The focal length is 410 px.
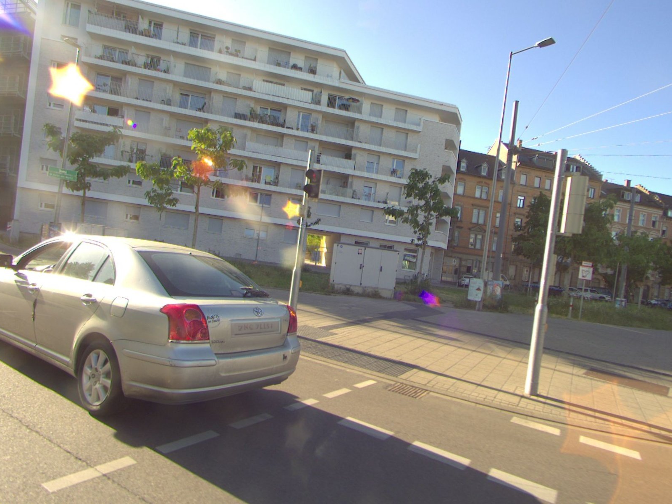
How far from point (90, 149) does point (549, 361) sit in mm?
21675

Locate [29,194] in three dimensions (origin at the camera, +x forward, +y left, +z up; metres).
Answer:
(37.30, 27.20, 4.90)

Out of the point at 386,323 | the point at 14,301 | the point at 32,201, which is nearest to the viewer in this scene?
the point at 14,301

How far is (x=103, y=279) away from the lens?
13.0 feet

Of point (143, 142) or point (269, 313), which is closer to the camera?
point (269, 313)

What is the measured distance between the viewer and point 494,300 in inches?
686

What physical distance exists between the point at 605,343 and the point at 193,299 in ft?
42.5

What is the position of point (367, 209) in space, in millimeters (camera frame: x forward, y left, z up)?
(42919, -3231, 4178)

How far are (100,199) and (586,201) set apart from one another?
4070 centimetres

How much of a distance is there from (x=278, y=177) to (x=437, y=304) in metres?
27.6

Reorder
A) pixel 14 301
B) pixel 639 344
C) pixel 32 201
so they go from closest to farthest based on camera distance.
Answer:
pixel 14 301 → pixel 639 344 → pixel 32 201

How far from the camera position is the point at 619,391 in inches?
269

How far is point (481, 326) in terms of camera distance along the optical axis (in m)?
12.4

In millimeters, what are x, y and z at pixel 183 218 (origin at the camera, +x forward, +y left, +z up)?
(40023, 14569, 3069)

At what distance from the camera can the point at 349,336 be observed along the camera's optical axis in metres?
8.64

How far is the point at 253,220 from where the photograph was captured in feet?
133

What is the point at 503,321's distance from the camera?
570 inches

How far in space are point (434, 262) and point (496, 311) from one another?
31.5m

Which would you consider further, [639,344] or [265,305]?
[639,344]

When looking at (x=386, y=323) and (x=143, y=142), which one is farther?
(x=143, y=142)

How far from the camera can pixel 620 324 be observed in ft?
63.1

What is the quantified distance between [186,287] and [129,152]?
4035 centimetres

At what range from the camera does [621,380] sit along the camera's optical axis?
7.65 meters
